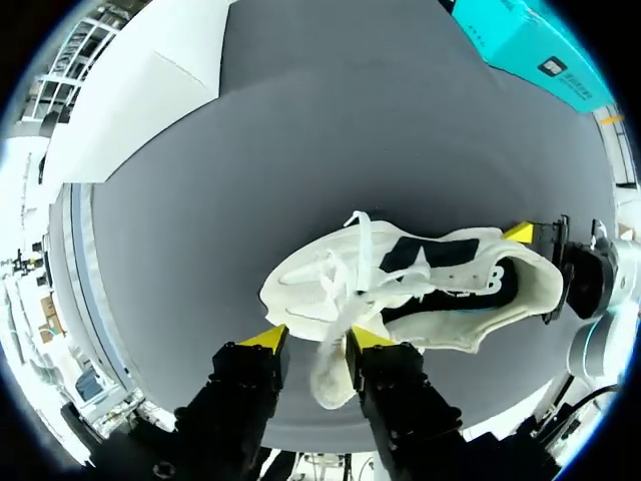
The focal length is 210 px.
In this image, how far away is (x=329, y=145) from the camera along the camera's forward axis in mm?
206

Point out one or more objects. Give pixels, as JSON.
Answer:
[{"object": "tongue", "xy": [336, 361]}]

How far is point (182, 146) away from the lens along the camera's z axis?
0.232 m

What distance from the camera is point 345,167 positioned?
8.18 inches

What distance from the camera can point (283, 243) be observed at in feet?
0.756

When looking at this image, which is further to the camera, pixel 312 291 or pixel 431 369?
pixel 431 369

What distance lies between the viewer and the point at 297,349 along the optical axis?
0.249 meters

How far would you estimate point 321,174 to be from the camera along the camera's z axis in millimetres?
213

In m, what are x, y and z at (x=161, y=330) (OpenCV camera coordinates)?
(-0.296, 0.159, 0.294)

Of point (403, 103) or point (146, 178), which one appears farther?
point (146, 178)

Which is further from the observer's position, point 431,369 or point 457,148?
point 431,369

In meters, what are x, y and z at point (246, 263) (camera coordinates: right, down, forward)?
(-0.085, 0.021, 0.241)

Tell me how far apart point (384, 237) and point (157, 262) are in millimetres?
331

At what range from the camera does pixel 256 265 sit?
0.785 ft

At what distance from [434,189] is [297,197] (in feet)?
0.483

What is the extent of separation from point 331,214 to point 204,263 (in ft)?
0.577

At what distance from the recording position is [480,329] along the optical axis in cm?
13.2

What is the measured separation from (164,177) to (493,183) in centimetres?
44.5
